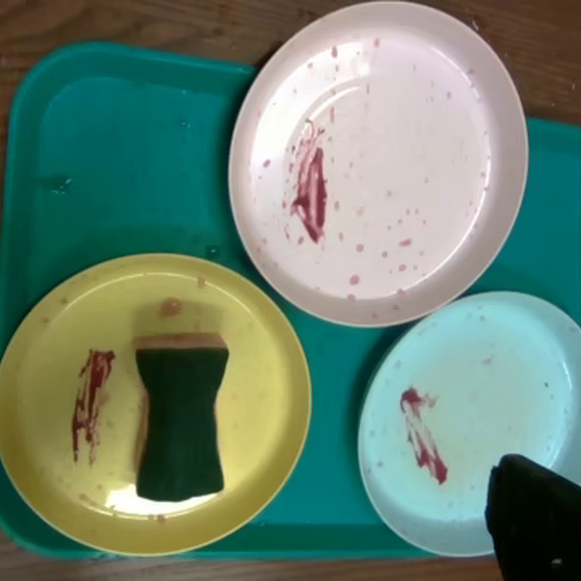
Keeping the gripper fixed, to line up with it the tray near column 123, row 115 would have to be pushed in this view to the right.
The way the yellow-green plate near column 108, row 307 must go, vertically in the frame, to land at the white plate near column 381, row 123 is up.
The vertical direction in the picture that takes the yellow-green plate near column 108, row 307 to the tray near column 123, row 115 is up.
